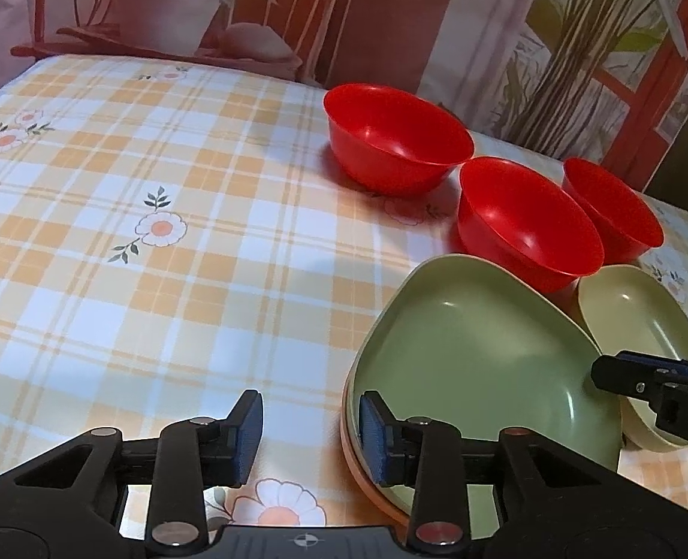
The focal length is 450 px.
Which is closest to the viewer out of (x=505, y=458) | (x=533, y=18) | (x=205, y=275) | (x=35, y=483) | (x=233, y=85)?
(x=35, y=483)

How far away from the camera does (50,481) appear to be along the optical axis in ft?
0.219

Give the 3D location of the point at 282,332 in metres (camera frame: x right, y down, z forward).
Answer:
(-0.032, 0.028, 0.235)

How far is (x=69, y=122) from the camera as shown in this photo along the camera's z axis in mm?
312

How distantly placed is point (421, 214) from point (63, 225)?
25.4cm

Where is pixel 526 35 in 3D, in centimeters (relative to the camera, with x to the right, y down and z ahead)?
(23.4, -30.5, 46.8)

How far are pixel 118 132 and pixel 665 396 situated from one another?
0.399 meters

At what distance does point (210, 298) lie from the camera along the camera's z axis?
0.778 ft

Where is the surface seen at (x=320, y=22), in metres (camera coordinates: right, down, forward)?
(-0.023, -0.316, 0.486)

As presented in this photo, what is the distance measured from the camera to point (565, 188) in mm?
357

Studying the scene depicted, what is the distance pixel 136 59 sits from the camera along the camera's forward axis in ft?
1.396

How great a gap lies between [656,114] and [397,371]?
0.597 metres

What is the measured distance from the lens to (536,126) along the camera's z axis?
560 millimetres

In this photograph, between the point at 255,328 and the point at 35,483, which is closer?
the point at 35,483

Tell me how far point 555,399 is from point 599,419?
1.19 inches

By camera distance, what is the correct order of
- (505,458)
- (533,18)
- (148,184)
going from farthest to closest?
(533,18) → (148,184) → (505,458)

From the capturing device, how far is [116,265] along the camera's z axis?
23.3 centimetres

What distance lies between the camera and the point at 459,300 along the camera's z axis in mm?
242

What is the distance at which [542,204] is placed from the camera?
0.334 meters

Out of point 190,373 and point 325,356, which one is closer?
point 190,373

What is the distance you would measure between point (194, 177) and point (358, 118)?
0.145 meters

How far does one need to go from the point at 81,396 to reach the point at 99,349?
28mm

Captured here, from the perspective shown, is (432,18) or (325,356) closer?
(325,356)
